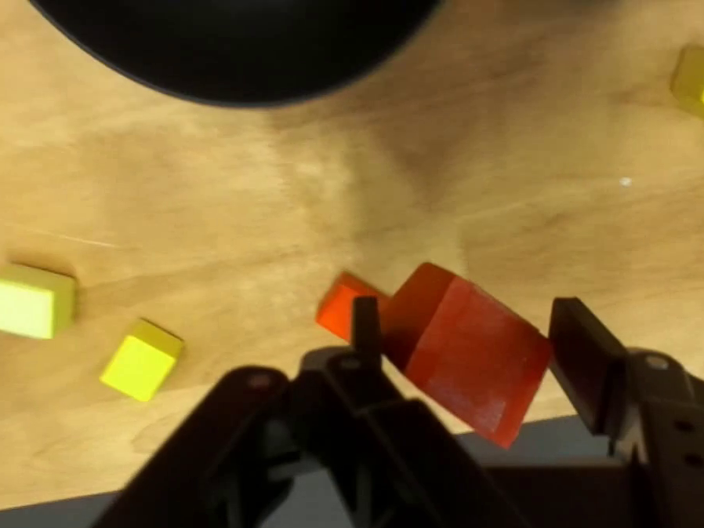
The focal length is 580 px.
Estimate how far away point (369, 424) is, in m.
0.10
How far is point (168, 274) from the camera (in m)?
0.31
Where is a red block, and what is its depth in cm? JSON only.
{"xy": [477, 353], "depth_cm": 15.1}
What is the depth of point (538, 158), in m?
0.28
